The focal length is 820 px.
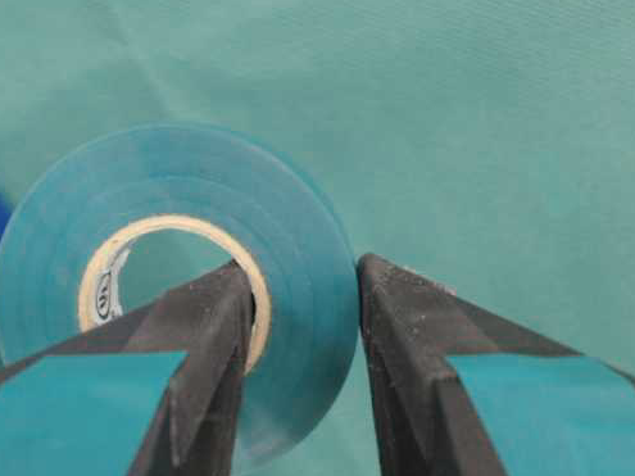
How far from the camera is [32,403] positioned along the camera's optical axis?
87mm

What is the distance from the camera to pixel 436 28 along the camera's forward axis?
0.228 m

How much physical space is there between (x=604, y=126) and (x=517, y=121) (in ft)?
0.077

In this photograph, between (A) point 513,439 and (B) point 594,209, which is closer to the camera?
(A) point 513,439

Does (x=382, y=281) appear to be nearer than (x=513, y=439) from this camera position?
No

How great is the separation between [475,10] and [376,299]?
0.120 meters

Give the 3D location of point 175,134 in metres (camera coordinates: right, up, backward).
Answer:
(-0.024, 0.018, -0.140)

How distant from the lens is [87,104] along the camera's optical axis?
0.773 ft

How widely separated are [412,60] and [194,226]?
0.109 metres

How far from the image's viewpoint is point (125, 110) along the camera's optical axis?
23.5 cm

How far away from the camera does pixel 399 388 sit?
0.372 feet

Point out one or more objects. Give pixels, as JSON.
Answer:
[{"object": "teal tape roll", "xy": [171, 280]}]

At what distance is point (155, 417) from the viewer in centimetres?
8.4

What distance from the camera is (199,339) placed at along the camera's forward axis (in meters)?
0.106

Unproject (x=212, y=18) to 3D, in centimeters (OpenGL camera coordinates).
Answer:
(-3.0, 6.2, -23.1)

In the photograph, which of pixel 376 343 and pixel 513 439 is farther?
pixel 376 343

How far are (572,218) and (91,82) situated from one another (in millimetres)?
142

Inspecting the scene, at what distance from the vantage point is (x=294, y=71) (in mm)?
231
